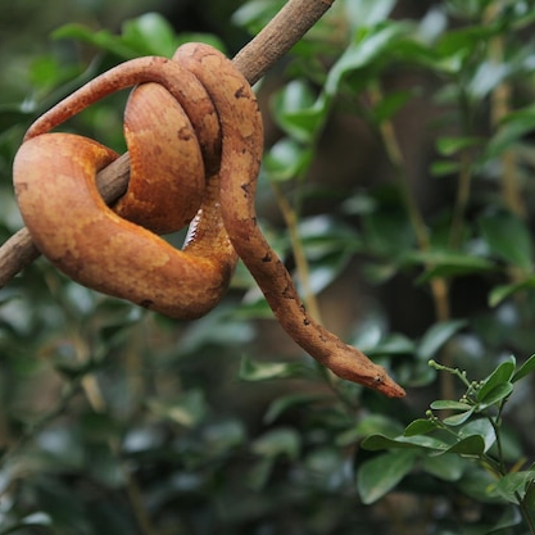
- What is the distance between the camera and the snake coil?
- 640 mm
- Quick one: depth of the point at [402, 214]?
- 977 mm
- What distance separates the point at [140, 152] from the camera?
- 633 mm
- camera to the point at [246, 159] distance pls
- 645 mm
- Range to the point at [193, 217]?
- 660 mm
